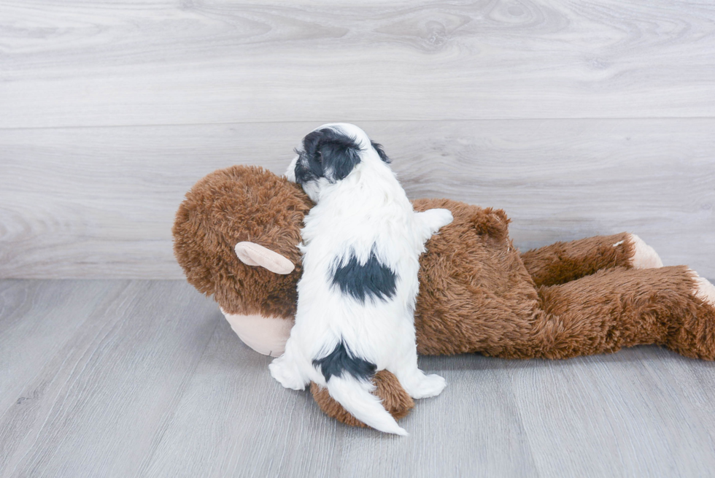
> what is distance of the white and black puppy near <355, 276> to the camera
about 0.613 m
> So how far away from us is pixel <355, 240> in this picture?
about 0.623 m
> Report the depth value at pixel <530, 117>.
about 0.773 m
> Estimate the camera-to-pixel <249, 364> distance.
about 0.737 m
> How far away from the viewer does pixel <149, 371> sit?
about 0.733 m
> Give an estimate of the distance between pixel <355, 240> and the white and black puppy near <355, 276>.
about 0.035 m
